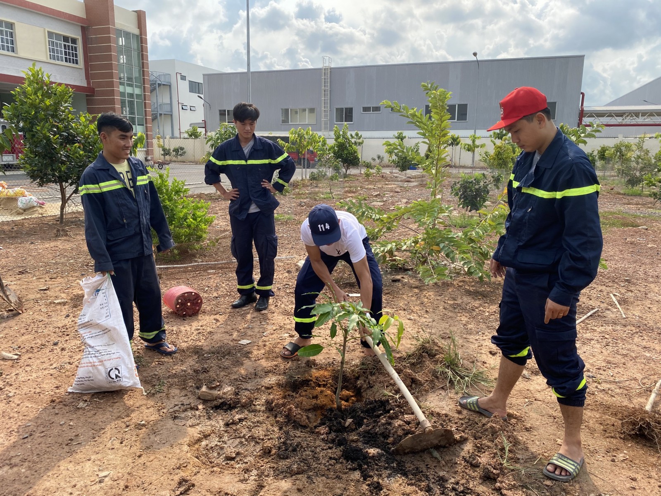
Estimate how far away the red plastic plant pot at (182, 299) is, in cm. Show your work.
Edges: (163, 301), (202, 301)
Real size ≈ 36.3 cm
Size in the image = 202 - 163 = 39 px
Focal length ≈ 470 px
Distance = focal length * real size / size in the image = 470 * 36.3 / 39 = 437.5 cm
